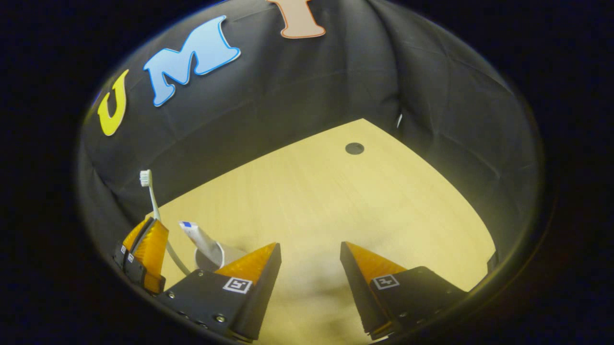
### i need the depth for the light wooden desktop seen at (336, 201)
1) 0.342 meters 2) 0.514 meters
1

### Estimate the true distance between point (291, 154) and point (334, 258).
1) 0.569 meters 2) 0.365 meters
2

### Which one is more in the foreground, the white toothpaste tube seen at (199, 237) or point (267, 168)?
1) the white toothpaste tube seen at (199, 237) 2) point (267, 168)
1

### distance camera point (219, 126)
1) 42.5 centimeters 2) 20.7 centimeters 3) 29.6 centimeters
1

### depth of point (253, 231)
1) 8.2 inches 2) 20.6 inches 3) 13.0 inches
3

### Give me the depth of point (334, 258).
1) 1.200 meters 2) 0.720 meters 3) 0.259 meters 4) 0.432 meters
3

